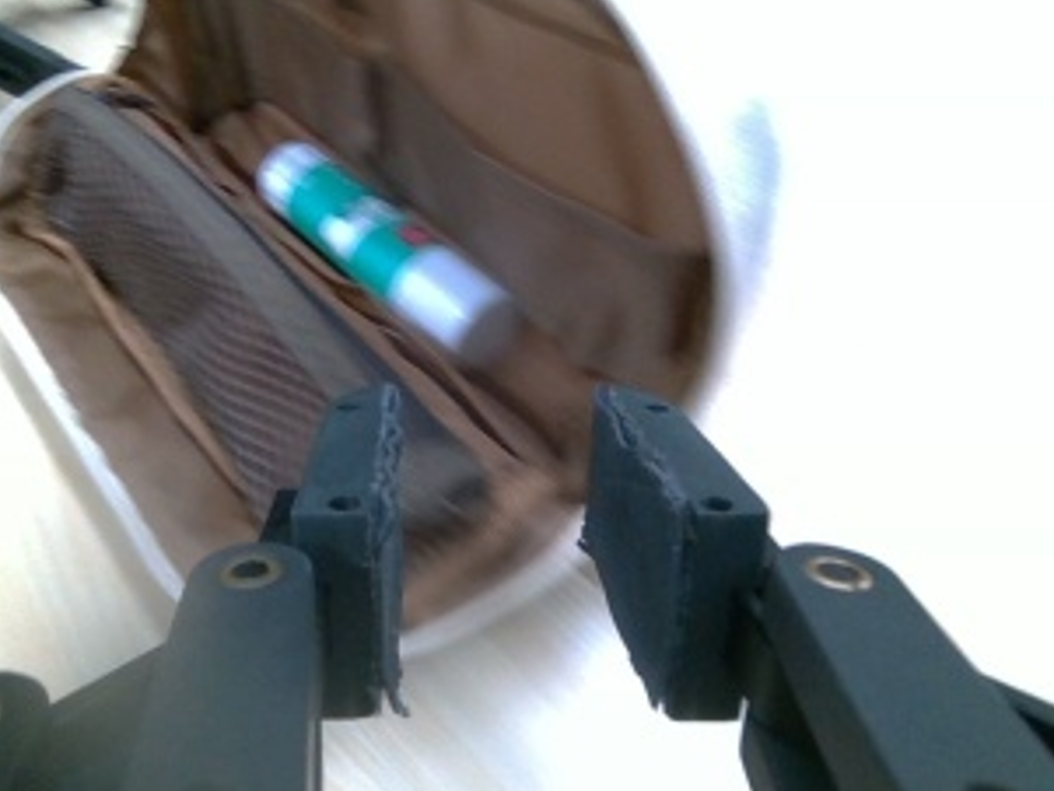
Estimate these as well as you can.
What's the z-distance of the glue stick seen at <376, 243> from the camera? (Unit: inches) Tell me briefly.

The estimated depth of the glue stick seen at <376, 243> from the camera is 8.6 in.

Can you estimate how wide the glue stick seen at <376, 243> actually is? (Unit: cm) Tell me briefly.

The span of the glue stick seen at <376, 243> from edge to edge is 2.3 cm.

